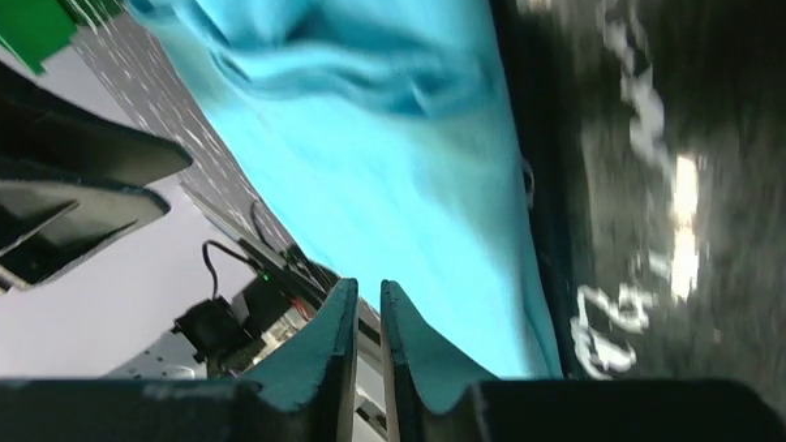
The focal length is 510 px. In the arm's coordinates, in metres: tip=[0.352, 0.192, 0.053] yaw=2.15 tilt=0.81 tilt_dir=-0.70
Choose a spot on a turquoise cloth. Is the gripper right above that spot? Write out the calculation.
Turquoise cloth: pixel (326, 34)
Spot straight below the gripper: (438, 219)
Error right in the picture ≈ -0.043 m
Error up in the picture ≈ 0.047 m
Picture right, in the arm's axes = (cos(yaw), sin(yaw)) = (cos(2.15), sin(2.15)) = (-0.547, 0.837)
Picture up, in the arm's axes = (-sin(yaw), cos(yaw)) = (-0.837, -0.547)
Move = error right × picture right + error up × picture up = -0.043 × (-0.547, 0.837) + 0.047 × (-0.837, -0.547) = (-0.016, -0.062) m
New position = tip + move = (0.352, 0.192) + (-0.016, -0.062) = (0.336, 0.130) m
Length of the move = √((-0.016)² + (-0.062)²) = 0.064 m
Lined up (within 0.02 m)? 0.064 ≥ 0.02, so no
